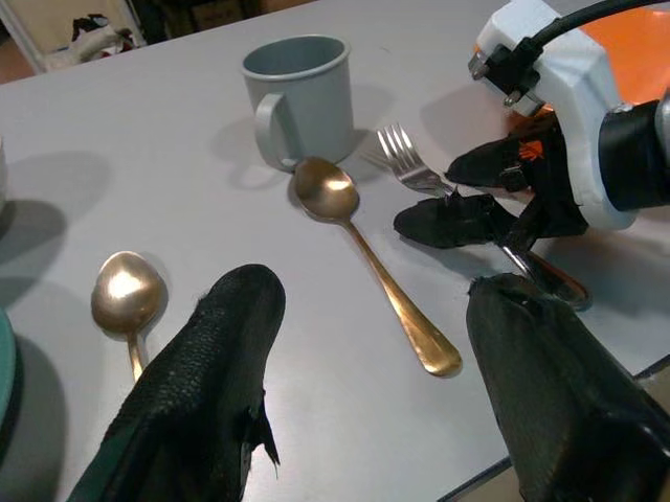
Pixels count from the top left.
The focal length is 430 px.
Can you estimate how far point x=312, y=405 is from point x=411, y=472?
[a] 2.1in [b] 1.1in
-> [a] 2.1in
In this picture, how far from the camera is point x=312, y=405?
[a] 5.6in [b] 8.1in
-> [b] 8.1in
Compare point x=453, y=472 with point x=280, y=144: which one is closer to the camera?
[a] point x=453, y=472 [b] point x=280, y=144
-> [a] point x=453, y=472
